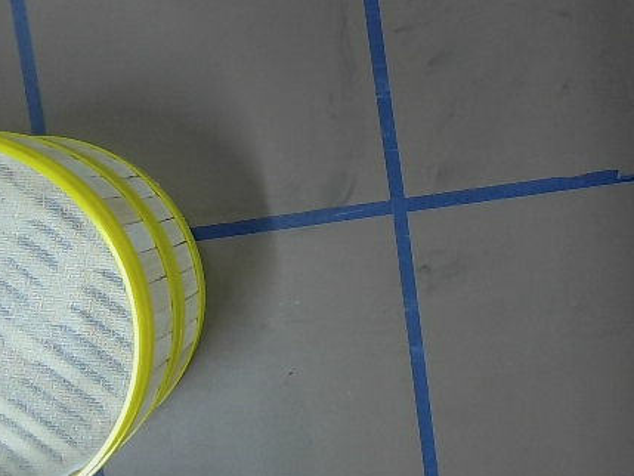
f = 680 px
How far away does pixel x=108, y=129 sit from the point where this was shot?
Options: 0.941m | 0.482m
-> 0.482m
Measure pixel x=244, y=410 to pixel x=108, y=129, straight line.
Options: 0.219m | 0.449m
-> 0.219m
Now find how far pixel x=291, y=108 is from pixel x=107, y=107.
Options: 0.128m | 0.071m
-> 0.128m
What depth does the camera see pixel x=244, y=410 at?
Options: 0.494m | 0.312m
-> 0.494m
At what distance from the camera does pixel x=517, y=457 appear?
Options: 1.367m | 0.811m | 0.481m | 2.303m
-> 0.481m
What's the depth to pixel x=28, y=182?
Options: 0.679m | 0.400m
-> 0.400m
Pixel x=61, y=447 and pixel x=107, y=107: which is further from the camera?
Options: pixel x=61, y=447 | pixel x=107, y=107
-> pixel x=107, y=107
